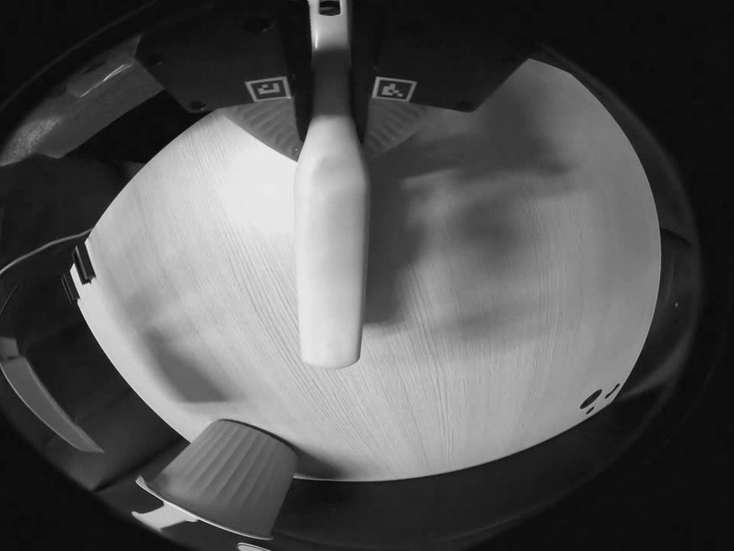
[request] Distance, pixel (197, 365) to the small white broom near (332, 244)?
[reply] 11 inches
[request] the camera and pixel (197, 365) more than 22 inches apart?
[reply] no
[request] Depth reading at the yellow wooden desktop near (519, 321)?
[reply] 8 inches
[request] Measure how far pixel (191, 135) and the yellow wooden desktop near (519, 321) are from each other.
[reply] 16 inches
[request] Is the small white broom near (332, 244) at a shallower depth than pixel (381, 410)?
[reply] yes
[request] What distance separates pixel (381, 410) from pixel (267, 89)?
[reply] 12 inches
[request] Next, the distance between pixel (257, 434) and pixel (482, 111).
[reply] 21 inches
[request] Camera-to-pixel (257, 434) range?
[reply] 11 inches
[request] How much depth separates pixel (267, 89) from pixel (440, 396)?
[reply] 7 inches
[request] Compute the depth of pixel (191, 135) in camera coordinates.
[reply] 7 inches
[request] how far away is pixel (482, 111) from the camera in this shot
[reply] 6 inches
